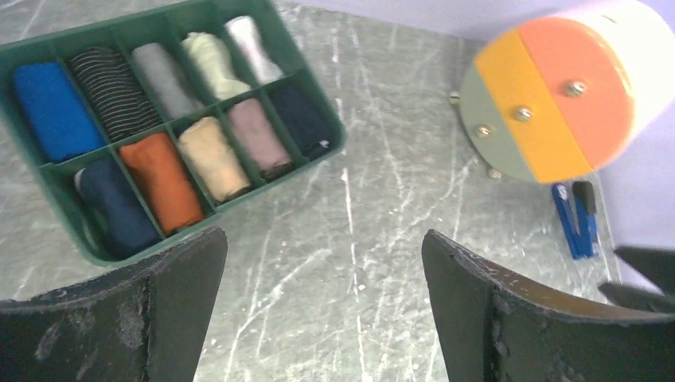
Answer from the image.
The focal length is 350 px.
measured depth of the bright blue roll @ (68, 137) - 34.2 centimeters.
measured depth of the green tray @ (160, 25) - 39.6 centimeters.
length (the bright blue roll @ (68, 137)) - 10.0 centimeters.
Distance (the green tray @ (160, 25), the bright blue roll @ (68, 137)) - 16.2 centimeters.
